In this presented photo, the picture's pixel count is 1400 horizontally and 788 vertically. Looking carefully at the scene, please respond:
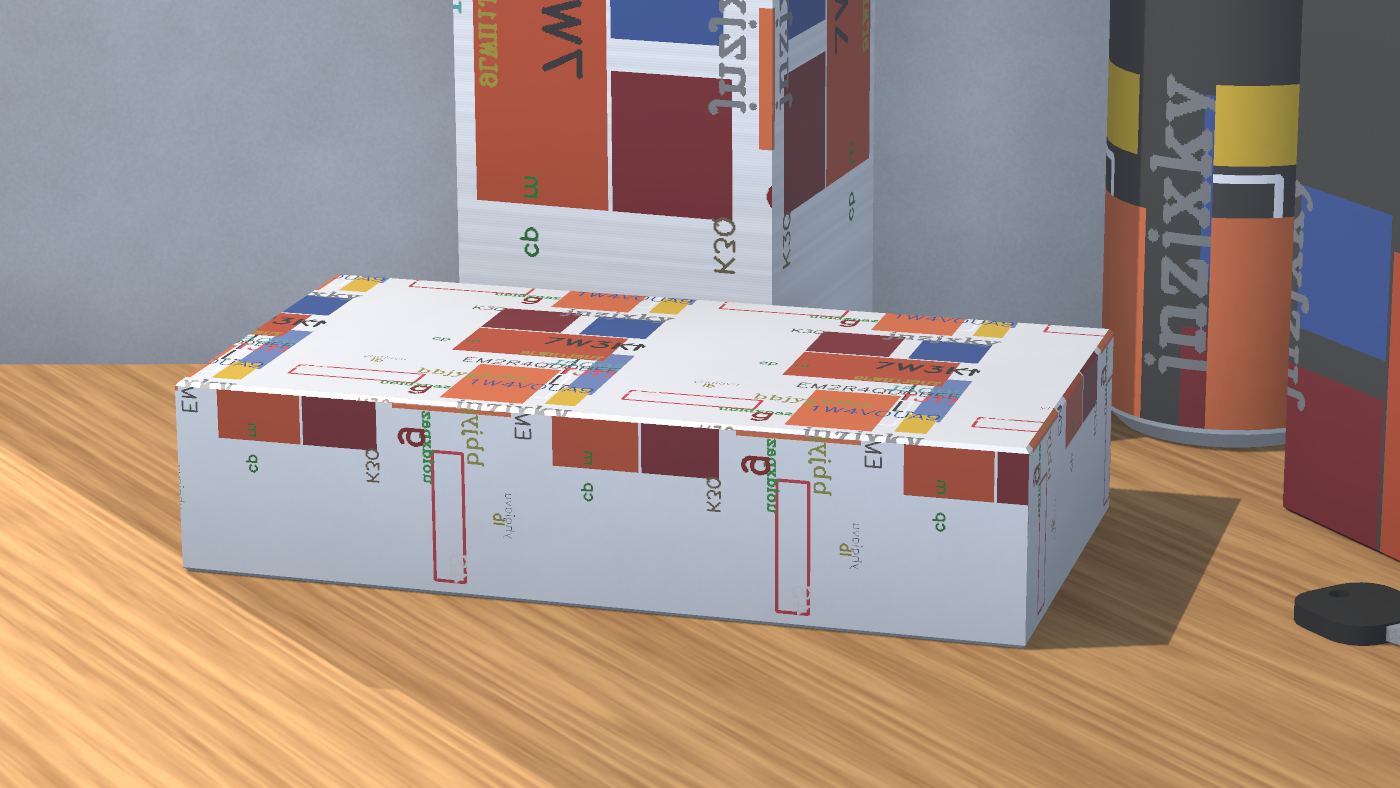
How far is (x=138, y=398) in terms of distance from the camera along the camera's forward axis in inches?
33.30

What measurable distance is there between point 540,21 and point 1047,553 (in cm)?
15.8

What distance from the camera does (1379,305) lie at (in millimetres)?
730

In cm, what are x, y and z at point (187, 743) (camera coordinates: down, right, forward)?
(5.8, -8.6, 65.1)

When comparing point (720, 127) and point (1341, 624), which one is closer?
point (1341, 624)

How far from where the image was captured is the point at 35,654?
69.2 cm

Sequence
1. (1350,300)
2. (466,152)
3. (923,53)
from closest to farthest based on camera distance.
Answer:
(1350,300), (466,152), (923,53)

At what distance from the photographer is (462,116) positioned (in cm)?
78.9

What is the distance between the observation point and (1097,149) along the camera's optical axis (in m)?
0.855

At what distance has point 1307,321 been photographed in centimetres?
75.2

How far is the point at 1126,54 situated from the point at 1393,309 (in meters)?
0.097

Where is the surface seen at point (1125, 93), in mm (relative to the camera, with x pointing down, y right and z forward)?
(-62, 87, 798)

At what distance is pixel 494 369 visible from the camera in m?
0.731

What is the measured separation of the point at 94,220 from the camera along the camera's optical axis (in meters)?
0.862

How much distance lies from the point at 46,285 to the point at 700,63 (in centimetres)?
18.1

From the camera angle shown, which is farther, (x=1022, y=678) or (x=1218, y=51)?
(x=1218, y=51)

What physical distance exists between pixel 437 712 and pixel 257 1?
237 millimetres
